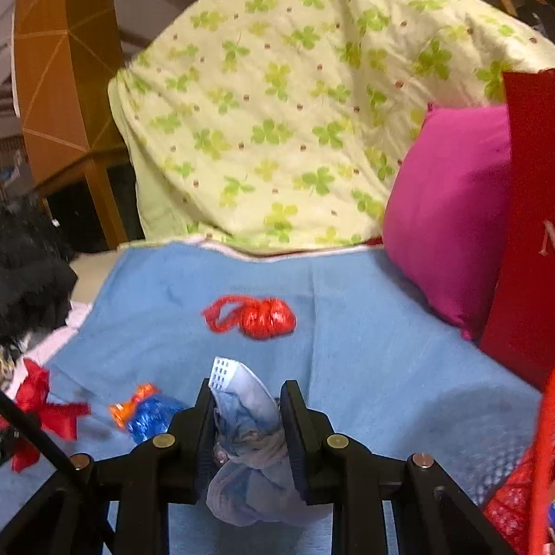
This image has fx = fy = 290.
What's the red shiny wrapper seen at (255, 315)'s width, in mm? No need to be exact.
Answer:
57 millimetres
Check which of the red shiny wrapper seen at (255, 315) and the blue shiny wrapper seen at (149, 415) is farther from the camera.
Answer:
The red shiny wrapper
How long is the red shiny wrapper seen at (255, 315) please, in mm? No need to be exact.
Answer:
139 millimetres
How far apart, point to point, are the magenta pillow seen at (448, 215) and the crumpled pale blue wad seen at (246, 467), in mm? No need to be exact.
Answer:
383 millimetres
